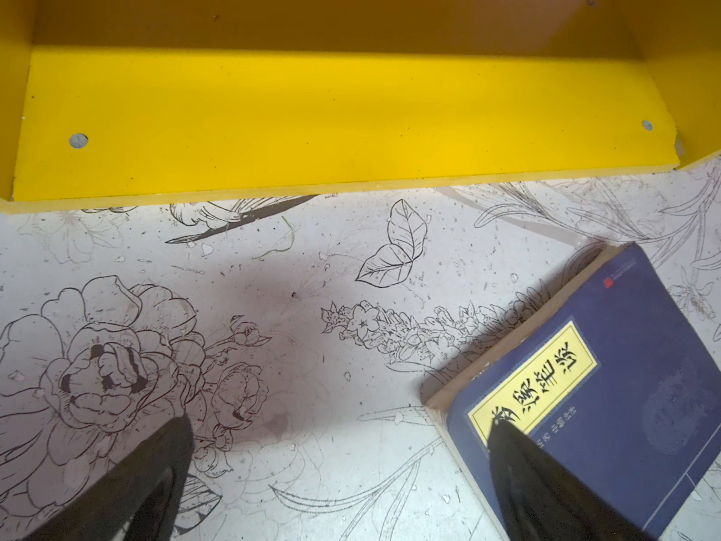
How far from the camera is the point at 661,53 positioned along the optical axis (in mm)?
280

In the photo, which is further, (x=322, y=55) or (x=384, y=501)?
(x=322, y=55)

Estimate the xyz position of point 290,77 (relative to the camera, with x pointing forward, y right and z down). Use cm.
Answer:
(21.1, -5.1, -12.9)

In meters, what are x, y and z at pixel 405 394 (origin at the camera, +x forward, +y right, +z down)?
(0.185, 0.026, 0.069)

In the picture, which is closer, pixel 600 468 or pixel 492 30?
pixel 600 468

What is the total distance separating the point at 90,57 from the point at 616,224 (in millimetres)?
395

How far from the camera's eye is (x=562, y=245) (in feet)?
0.78

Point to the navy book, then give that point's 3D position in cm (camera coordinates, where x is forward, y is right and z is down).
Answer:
(652,375), at (21.4, 18.9, 6.3)

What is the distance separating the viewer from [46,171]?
0.16 m

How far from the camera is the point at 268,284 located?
183 millimetres

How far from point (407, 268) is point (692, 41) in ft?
0.97

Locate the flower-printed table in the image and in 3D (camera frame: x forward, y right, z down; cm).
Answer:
(277, 291), at (18.3, -5.2, 1.2)

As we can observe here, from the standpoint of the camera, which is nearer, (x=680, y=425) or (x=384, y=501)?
(x=384, y=501)

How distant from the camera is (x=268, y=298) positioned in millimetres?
181

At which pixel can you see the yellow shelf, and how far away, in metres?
(343, 117), 0.212 metres

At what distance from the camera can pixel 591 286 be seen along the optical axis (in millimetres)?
213

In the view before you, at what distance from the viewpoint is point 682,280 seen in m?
0.26

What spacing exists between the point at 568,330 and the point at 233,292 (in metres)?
0.21

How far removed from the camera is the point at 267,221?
7.60 inches

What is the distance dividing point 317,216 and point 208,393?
118 mm
